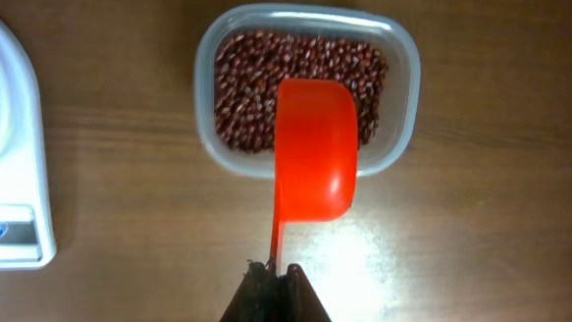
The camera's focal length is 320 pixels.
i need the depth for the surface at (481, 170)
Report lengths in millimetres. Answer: I'd estimate 355 millimetres.
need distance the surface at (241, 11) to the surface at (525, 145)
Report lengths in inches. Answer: approx 13.5 inches
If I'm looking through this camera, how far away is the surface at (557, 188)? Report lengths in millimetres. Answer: Somewhere near 381 millimetres.
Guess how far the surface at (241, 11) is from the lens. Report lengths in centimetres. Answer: That's 20.4 centimetres.
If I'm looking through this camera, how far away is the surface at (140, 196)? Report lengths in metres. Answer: Close to 0.291 metres.
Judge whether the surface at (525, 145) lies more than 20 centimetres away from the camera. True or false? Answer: True
